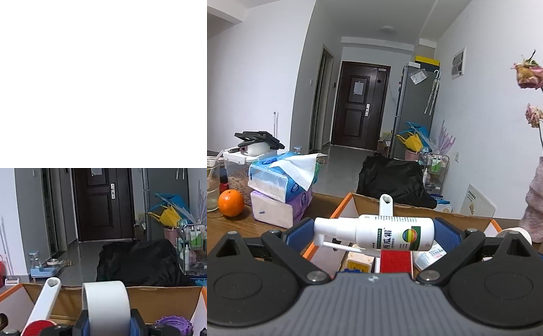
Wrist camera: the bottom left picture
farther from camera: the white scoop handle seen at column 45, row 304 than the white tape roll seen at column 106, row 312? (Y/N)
Y
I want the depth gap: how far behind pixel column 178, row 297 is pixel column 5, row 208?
2.28m
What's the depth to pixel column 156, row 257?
1.46m
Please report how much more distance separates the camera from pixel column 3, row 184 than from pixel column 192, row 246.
0.78m
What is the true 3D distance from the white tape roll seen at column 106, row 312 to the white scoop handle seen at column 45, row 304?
0.26m
